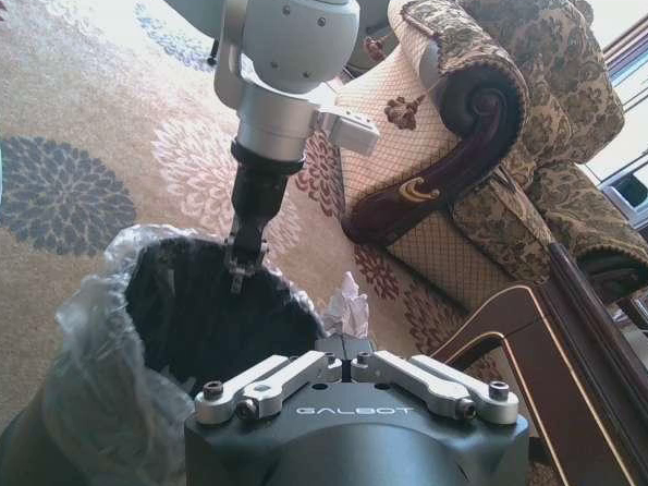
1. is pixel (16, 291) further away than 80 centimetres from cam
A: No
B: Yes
A: No
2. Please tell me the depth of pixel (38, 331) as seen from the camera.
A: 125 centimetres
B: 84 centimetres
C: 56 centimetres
C: 56 centimetres
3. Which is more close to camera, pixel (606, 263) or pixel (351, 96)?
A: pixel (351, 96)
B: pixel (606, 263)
B: pixel (606, 263)
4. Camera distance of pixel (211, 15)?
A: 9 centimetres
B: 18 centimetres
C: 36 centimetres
C: 36 centimetres
